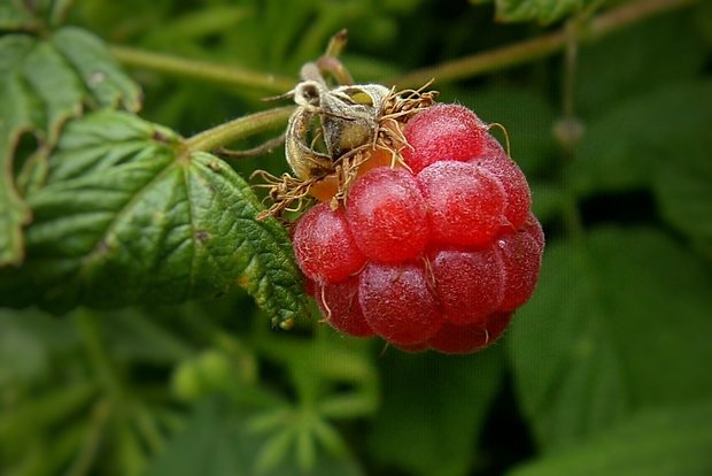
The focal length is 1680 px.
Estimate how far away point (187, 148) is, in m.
0.117
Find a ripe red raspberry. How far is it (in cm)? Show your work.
Location: (427, 243)
Edges: (333, 325), (515, 164)
Apparent size = √((515 - 333)² + (325 - 164)²) = 243 px
True size ≈ 1.5 cm
Distance from the camera = focal length · true size / apparent size = 1680 · 1.5 / 243 = 10.4 cm
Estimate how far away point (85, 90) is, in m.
0.130
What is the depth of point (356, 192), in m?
0.105
